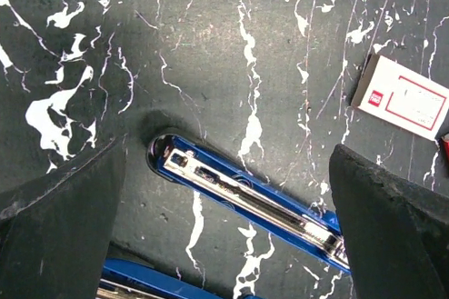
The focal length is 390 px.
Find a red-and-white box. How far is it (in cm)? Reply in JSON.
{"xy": [399, 95], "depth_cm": 27.3}
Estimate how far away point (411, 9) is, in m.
0.28
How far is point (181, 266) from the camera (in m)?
0.27
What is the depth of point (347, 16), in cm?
26.7
